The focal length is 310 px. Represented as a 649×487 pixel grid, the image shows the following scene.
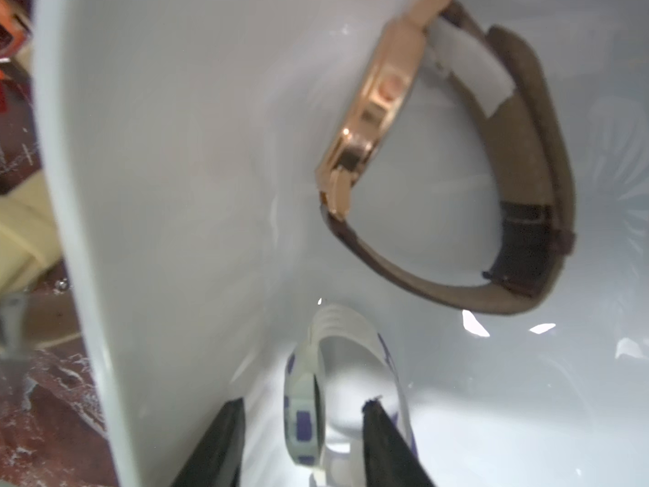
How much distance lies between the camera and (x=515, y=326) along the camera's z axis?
10.0 centimetres

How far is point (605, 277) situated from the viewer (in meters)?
0.092

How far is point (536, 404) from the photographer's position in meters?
0.106

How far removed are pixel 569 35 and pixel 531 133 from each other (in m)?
0.026

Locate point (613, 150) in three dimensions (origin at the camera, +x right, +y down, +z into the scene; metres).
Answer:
(0.072, -0.022, 0.083)

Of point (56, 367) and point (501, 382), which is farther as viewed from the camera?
point (56, 367)

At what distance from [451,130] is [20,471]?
33.5 cm

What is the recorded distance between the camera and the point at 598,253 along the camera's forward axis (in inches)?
3.56

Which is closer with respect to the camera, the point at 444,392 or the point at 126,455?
the point at 126,455

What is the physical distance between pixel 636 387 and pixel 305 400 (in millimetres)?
97

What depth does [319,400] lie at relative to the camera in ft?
0.324

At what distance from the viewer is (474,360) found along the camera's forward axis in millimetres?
105

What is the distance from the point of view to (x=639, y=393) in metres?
0.098

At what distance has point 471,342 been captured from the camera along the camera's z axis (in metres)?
0.104

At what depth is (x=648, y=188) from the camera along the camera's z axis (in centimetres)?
8.4

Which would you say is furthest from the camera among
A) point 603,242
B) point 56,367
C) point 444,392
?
point 56,367

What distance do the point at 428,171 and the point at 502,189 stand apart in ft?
0.064

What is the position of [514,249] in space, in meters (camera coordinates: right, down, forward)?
(0.050, 0.002, 0.086)

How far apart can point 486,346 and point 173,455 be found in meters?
0.095

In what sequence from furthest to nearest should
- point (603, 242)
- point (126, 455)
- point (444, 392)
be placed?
1. point (444, 392)
2. point (603, 242)
3. point (126, 455)

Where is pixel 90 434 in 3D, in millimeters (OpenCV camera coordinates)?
(-141, 107, 174)

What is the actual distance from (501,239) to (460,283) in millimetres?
17
